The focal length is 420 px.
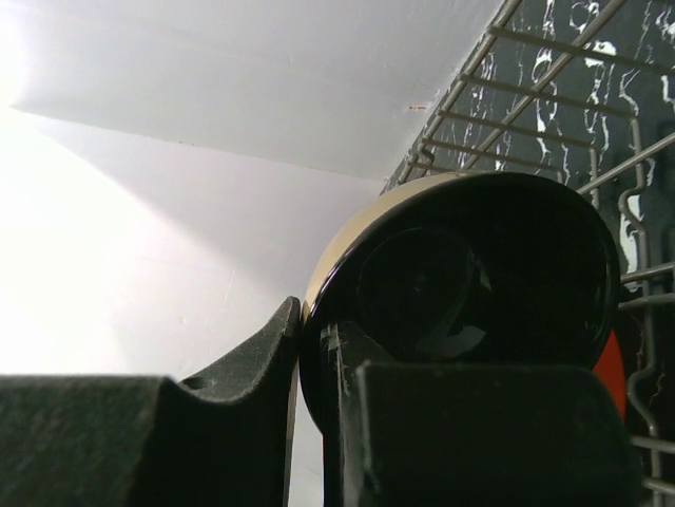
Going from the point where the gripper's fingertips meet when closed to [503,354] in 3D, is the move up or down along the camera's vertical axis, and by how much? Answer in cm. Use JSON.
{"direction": "down", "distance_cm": 2.2}

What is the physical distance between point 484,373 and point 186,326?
3.377 ft

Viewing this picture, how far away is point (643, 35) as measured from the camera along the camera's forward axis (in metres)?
0.22

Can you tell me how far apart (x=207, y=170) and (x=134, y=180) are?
0.573 ft

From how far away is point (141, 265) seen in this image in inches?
38.80

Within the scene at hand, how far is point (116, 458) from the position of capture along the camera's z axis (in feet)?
0.10

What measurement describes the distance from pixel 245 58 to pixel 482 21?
35.4 cm

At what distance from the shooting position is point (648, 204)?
193 millimetres

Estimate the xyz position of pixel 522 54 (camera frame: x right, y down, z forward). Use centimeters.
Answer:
(16.1, -17.7, 36.0)

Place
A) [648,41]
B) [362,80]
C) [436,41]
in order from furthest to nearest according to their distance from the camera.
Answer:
[362,80] > [436,41] > [648,41]

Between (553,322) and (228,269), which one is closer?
(553,322)

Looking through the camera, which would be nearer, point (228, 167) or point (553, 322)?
point (553, 322)

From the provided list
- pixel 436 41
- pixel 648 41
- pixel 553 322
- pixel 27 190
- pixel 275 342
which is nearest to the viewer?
pixel 275 342

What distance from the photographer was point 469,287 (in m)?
0.17

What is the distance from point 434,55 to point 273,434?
573mm

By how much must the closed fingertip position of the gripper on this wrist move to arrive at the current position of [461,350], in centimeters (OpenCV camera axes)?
(5.9, 2.2, 2.3)

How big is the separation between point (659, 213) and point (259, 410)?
204 millimetres

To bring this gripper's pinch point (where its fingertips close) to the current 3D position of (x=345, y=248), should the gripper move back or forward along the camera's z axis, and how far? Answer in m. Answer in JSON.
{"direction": "back", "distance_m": 0.023}

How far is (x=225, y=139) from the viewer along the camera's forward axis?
3.163 feet

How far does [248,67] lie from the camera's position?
25.99 inches

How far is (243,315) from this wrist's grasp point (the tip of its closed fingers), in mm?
881

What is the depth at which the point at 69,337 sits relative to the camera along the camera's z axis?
95.5cm

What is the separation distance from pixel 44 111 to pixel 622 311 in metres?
1.22

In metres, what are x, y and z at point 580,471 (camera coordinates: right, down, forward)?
(0.017, 0.015, 0.029)

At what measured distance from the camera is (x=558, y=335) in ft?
0.50

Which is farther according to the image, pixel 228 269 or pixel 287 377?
pixel 228 269

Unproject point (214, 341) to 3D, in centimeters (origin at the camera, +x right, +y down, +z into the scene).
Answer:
(-29.3, 20.0, 98.2)
